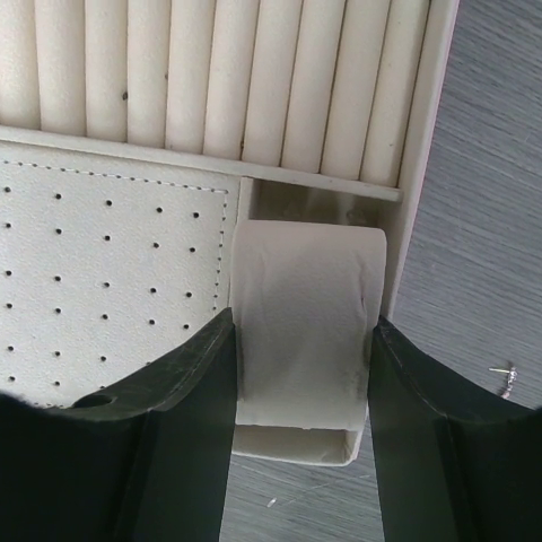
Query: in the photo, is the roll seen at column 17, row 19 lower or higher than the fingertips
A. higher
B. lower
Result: A
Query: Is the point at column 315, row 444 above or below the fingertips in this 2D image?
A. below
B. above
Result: A
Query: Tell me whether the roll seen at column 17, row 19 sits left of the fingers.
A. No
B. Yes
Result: B
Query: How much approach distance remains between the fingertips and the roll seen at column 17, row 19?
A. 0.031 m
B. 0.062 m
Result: B
